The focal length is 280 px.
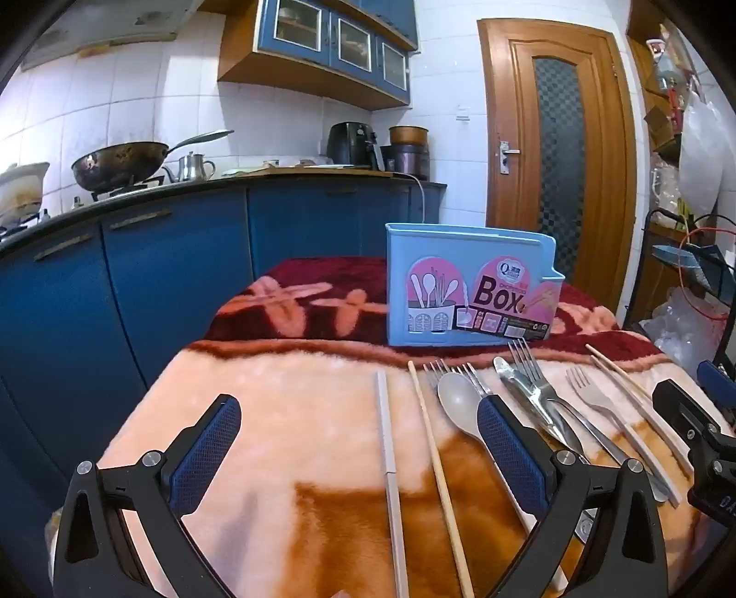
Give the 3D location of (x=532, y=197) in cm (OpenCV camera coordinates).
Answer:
(87.5, -60.2, 117.5)

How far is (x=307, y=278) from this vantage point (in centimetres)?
44.4

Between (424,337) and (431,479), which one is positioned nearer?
(431,479)

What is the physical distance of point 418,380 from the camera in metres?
0.213

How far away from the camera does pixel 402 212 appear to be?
4.133ft

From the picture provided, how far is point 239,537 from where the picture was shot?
0.321 ft

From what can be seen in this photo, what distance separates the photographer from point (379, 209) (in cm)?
110.7

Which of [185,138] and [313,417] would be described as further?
[185,138]

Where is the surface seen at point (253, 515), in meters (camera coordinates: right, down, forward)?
(-0.056, 0.103, 0.111)

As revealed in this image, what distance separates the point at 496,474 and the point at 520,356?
139 mm

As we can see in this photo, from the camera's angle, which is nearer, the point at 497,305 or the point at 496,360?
the point at 496,360

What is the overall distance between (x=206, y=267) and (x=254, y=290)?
0.323m

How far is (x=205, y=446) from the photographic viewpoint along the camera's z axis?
75mm

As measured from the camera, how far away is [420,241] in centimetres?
22.9

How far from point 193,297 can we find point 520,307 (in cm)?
66.9

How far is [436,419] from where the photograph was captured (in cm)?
17.7

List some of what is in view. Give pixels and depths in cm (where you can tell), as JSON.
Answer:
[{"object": "beige spoon", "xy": [457, 405], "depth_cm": 18.3}, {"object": "wooden chopstick", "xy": [437, 465], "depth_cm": 14.0}, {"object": "light blue utensil box", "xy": [468, 294], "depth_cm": 24.3}, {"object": "wok", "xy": [120, 166]}, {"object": "beige fork", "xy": [598, 405], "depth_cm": 16.1}, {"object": "beige chopstick", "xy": [389, 455], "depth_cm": 15.0}]

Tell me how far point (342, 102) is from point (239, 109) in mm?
699
